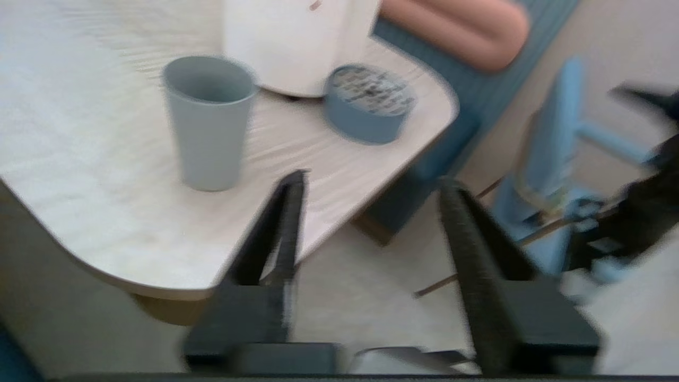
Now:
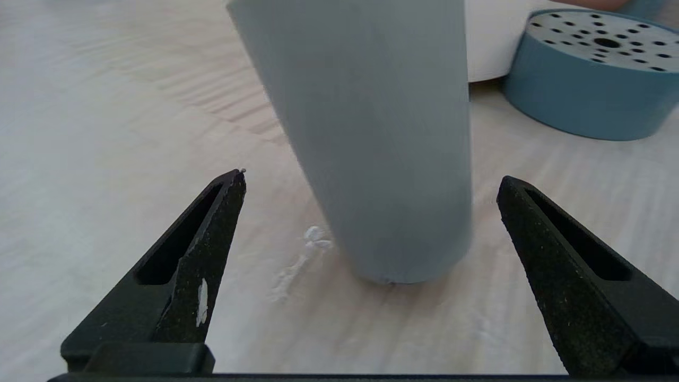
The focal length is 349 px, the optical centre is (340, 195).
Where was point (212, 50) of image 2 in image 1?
[161, 36]
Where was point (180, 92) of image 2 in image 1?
[132, 61]
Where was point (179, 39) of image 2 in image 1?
[139, 22]
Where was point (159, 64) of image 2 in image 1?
[122, 38]
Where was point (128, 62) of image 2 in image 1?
[100, 31]
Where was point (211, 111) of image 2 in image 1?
[149, 78]
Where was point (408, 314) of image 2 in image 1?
[212, 186]
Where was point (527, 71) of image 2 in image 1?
[328, 97]
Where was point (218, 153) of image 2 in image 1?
[147, 102]
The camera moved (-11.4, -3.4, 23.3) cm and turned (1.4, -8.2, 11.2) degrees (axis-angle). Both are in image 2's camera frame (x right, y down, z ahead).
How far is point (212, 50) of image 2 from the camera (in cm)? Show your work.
Same point in image 1: (161, 36)
Lens distortion: small
Corrected for the turn = (161, 36) rotated by (-1.4, 8.2, -11.2) degrees = (197, 86)
Parallax in y = 86 - 50 = 36 px
Pixels from centre = 86 - 195 = -109 px
Depth = (focal length × move down - pixels from centre × move ahead) / parallax = (349 × (-3.4) - (-109) × 23.3) / 36 = (-1186.6 - (-2539.7)) / 36 = 1353.1 / 36 = 37.6 cm
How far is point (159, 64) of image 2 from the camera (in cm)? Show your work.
Same point in image 1: (122, 38)
Lens distortion: small
Corrected for the turn = (122, 38) rotated by (-1.4, 8.2, -11.2) degrees = (165, 96)
Parallax in y = 96 - 64 = 32 px
Pixels from centre = 96 - 195 = -99 px
Depth = (focal length × move down - pixels from centre × move ahead) / parallax = (349 × (-3.4) - (-99) × 23.3) / 32 = (-1186.6 - (-2306.7)) / 32 = 1120.1 / 32 = 35.0 cm
